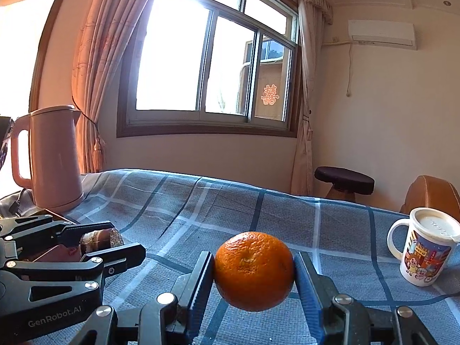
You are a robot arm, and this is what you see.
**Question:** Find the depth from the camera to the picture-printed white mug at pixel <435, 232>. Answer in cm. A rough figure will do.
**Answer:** Roughly 21 centimetres.

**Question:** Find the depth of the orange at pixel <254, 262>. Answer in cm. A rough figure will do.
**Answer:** Roughly 11 centimetres.

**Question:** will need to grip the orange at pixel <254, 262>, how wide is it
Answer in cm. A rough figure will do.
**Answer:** Roughly 4 centimetres.

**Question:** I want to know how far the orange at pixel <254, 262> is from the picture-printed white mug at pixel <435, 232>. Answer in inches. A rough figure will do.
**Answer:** Roughly 11 inches.

